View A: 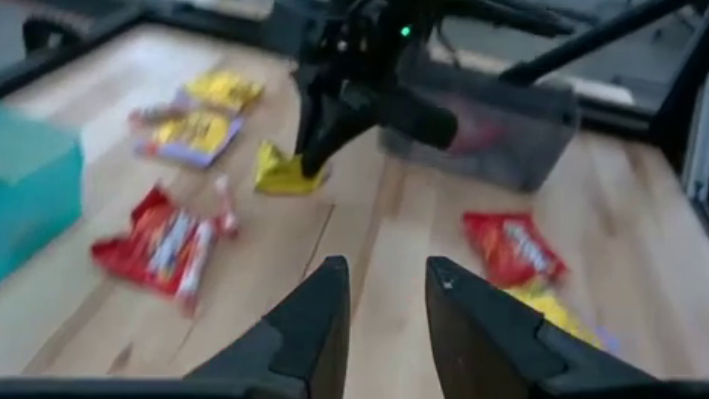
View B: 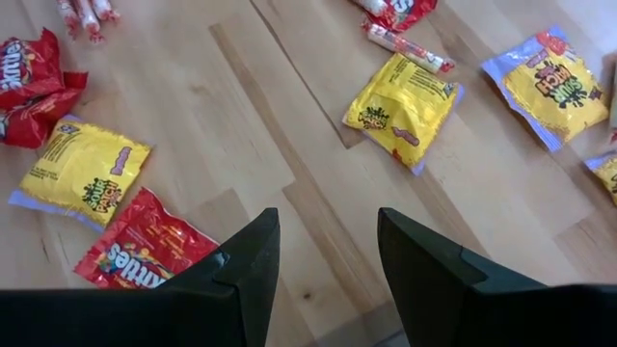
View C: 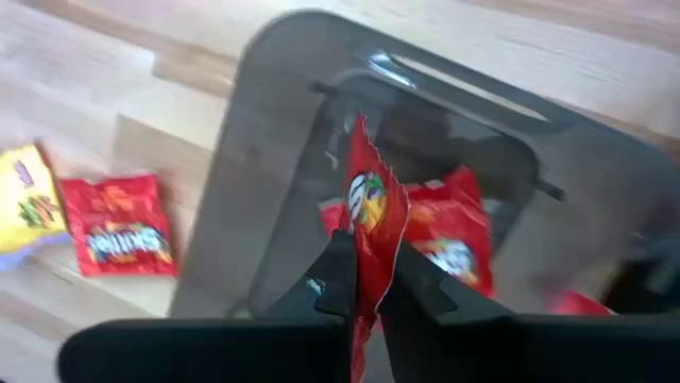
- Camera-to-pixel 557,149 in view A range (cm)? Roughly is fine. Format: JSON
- {"estimate_cm": 47}
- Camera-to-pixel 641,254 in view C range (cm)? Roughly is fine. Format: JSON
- {"estimate_cm": 17}
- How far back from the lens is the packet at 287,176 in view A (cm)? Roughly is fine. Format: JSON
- {"estimate_cm": 41}
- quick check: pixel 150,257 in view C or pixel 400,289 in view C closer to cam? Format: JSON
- {"estimate": "pixel 400,289 in view C"}
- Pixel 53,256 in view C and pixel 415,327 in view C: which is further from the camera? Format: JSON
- {"estimate": "pixel 53,256 in view C"}
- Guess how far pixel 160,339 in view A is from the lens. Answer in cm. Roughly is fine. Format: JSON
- {"estimate_cm": 31}
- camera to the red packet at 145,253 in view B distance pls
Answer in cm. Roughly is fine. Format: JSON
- {"estimate_cm": 21}
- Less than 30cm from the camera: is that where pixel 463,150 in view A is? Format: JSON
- {"estimate": false}
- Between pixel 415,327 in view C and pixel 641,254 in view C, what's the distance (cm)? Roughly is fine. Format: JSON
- {"estimate_cm": 16}
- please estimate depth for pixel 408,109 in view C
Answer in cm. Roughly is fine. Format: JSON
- {"estimate_cm": 18}
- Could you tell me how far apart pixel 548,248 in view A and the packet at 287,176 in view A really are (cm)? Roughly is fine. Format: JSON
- {"estimate_cm": 23}
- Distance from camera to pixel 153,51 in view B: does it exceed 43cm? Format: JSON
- {"estimate": false}
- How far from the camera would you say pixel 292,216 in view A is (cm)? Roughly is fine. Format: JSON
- {"estimate_cm": 42}
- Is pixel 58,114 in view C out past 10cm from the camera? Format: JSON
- {"estimate": true}
